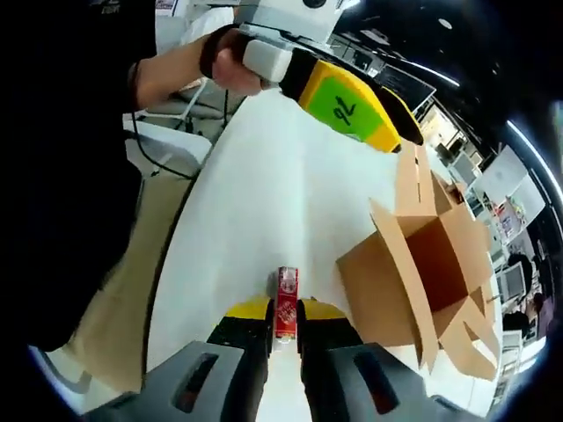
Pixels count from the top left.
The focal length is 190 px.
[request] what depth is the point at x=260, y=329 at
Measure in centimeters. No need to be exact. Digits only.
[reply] 7
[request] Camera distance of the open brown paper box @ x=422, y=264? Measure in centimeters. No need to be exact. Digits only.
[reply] 17
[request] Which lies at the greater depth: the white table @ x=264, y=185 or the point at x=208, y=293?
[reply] white table @ x=264, y=185
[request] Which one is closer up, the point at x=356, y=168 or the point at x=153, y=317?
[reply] point at x=153, y=317
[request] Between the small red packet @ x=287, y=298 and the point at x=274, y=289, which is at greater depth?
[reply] point at x=274, y=289
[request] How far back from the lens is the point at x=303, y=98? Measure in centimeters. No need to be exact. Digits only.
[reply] 8
